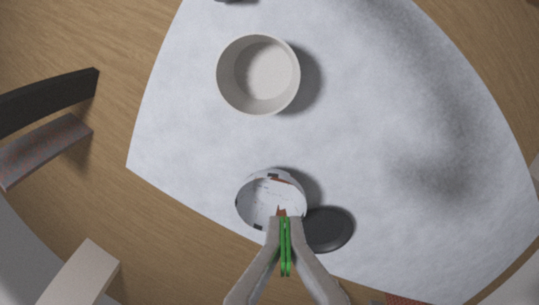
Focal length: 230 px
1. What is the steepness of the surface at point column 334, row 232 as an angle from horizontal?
Around 0 degrees
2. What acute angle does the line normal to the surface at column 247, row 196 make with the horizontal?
Around 32 degrees
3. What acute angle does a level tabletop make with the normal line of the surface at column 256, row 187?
Around 89 degrees
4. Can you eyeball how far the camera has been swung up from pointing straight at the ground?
Around 26 degrees
